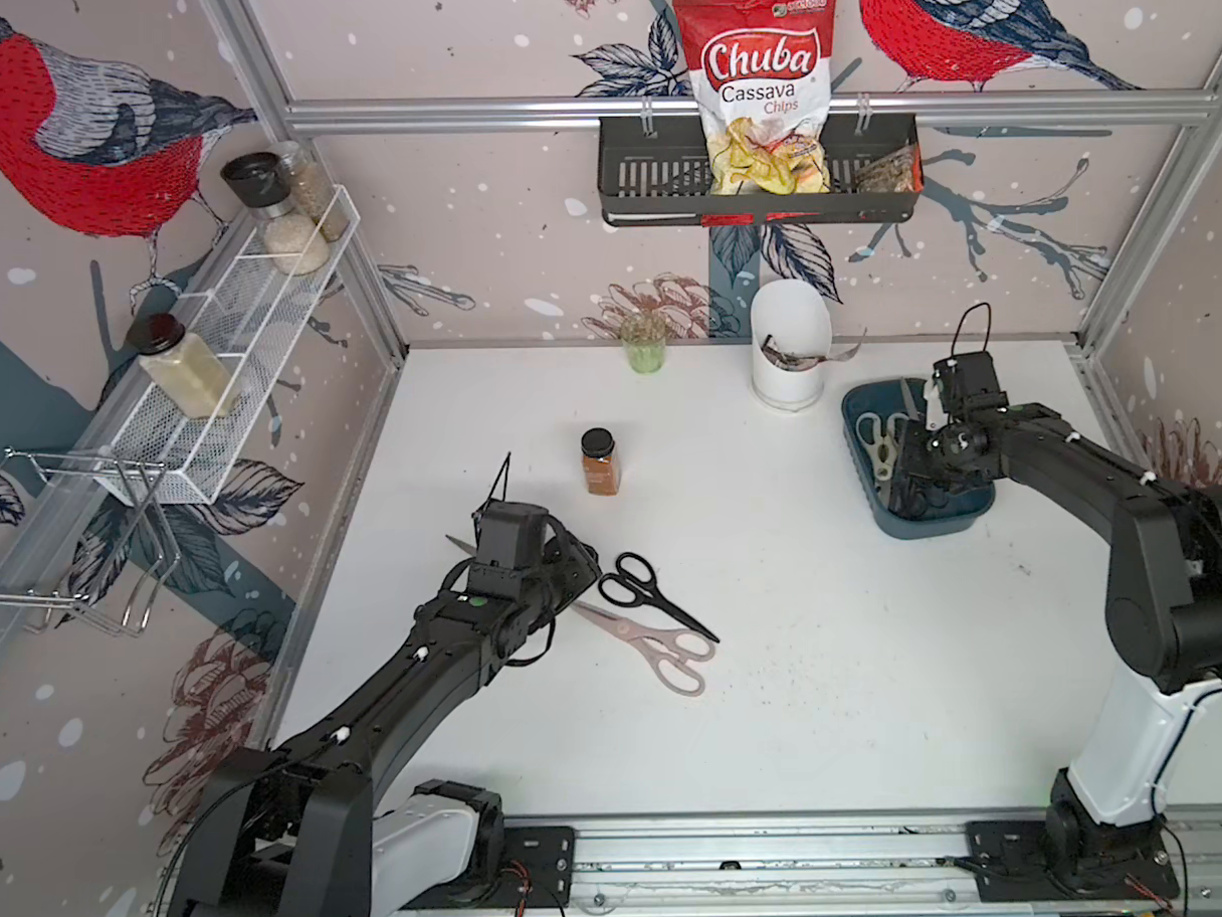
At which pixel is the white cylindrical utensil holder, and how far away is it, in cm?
(795, 314), 107.1 cm
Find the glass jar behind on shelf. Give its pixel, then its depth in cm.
(329, 214), 88.0 cm
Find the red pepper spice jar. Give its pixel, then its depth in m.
(598, 441), 0.976 m
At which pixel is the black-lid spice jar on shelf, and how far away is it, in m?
(292, 243), 0.840 m
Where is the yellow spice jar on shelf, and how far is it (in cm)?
(188, 370), 67.5 cm
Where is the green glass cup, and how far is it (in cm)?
(644, 358), 114.7 cm
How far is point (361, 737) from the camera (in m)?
0.47
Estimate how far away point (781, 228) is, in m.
1.14
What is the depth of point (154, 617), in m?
0.65
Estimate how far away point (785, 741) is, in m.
0.83
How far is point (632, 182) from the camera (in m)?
0.95
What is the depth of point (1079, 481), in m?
0.61
